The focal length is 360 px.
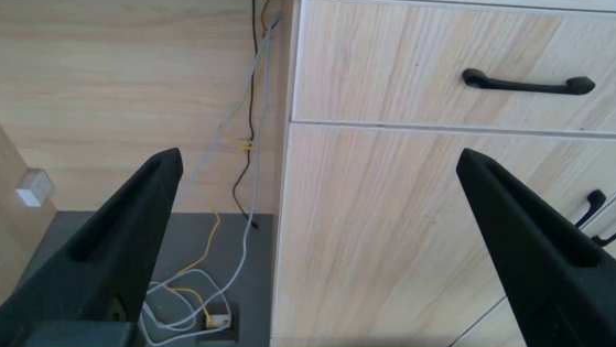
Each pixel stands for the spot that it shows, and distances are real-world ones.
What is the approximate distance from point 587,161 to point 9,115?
1238mm

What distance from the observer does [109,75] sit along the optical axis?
89.3cm

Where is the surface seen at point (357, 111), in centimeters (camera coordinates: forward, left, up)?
(36.8, -4.9, 5.9)

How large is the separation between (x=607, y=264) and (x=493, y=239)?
0.101 ft

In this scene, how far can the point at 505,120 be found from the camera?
0.386m

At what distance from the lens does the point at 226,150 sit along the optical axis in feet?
3.536

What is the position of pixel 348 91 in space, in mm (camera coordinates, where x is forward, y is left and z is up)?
(351, -38, 75)

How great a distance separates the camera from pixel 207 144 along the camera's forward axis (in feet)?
3.484

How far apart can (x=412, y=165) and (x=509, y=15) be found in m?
0.176

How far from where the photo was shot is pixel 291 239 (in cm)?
53.1

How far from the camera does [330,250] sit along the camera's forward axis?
559 mm

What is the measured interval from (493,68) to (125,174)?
1.087 meters

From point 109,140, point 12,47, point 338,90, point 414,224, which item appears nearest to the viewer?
point 338,90

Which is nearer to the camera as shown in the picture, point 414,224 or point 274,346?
point 414,224

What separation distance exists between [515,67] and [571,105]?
85 millimetres

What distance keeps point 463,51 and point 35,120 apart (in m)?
1.085

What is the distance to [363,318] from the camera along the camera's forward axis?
0.756 meters

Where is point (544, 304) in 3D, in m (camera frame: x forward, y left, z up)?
(0.090, -0.056, -0.031)

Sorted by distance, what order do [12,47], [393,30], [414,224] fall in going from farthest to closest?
[12,47], [414,224], [393,30]

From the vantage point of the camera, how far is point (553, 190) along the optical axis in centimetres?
47.3

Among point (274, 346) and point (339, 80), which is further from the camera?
point (274, 346)

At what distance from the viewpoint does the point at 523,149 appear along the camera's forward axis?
1.371ft

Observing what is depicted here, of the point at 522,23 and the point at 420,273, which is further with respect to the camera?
the point at 420,273
